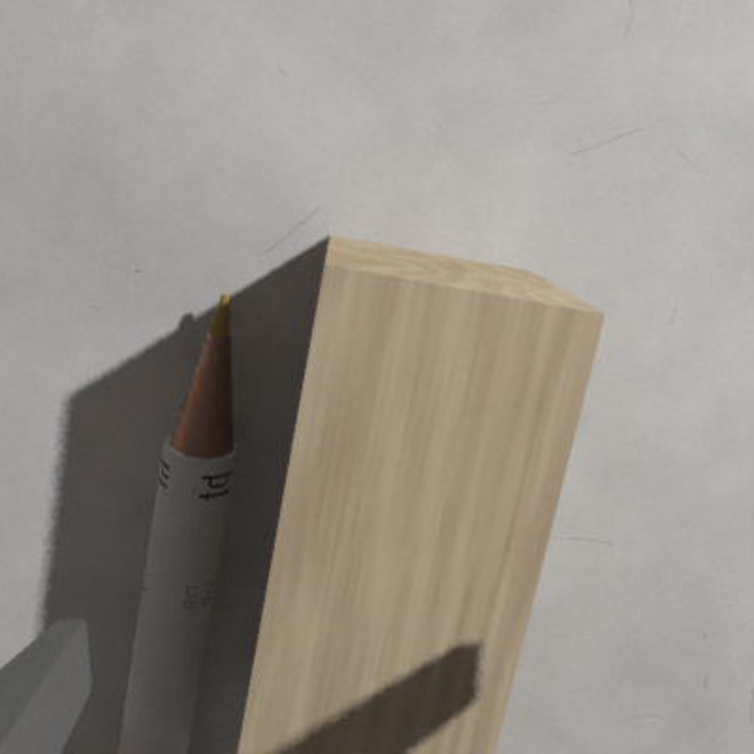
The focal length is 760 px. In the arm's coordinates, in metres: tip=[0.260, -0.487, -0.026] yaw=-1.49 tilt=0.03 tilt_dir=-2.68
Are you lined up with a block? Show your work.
Block: pixel (416, 502)
Spot straight below the gripper: (413, 539)
Error right in the image ≈ 0.001 m
Error up in the image ≈ 0.007 m
Image right, in the arm's axes = (cos(yaw), sin(yaw)) = (cos(-1.49), sin(-1.49)) = (0.081, -0.997)
Image up, in the arm's axes = (-sin(yaw), cos(yaw)) = (0.997, 0.081)
Move = error right * image right + error up * image up = 0.001 * (0.081, -0.997) + 0.007 * (0.997, 0.081) = (0.007, 0.000) m
Goal = tip + move = (0.260, -0.487) + (0.007, 0.000) = (0.267, -0.487) m
Distance to move = sqrt(0.007^2 + 0.000^2) = 0.007 m
Lined up (within 0.02 m)? 0.007 < 0.02, so yes
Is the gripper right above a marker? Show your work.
Marker: pixel (183, 555)
Spot straight below the gripper: (413, 539)
Error right in the image ≈ -0.054 m
Error up in the image ≈ -0.023 m
Image right, in the arm's axes = (cos(yaw), sin(yaw)) = (cos(-1.49), sin(-1.49)) = (0.081, -0.997)
Image up, in the arm's axes = (-sin(yaw), cos(yaw)) = (0.997, 0.081)
Move = error right * image right + error up * image up = -0.054 * (0.081, -0.997) + (-0.023) * (0.997, 0.081) = (-0.027, 0.052) m
Goal = tip + move = (0.260, -0.487) + (-0.027, 0.052) = (0.233, -0.435) m
Distance to move = sqrt((-0.027)^2 + 0.052^2) = 0.059 m
Lined up (within 0.02 m)? 0.059 >= 0.02, so no
